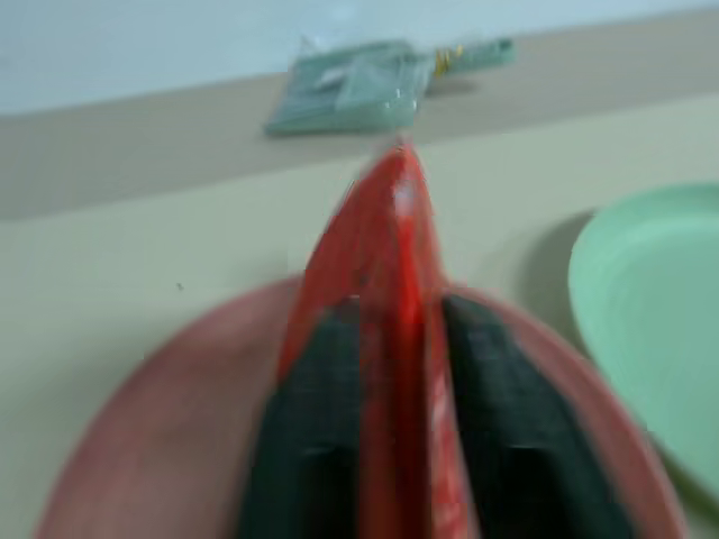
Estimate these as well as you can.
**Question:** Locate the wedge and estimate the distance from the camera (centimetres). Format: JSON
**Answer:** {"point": [394, 292], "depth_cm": 9.1}

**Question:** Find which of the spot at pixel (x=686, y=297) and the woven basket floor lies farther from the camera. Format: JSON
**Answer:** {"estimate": null}

